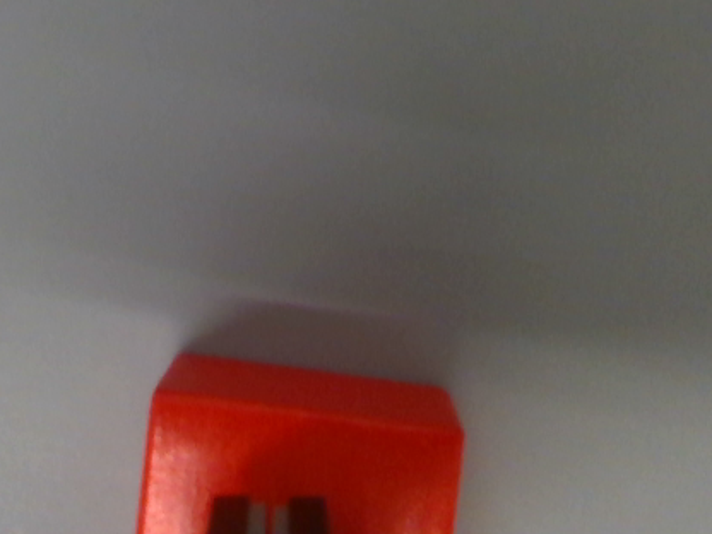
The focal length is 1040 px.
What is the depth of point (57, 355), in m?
0.168
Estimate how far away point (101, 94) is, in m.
0.164
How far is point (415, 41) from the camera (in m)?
0.160
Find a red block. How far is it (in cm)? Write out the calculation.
Location: (300, 440)
Edges: (146, 463), (455, 498)
Span in the image = √((455 - 146)² + (498 - 463)²) = 311 px
Physical span ≈ 4.3 cm
Distance = focal length × physical span / span in the image = 1040 × 4.3 / 311 = 14.4 cm
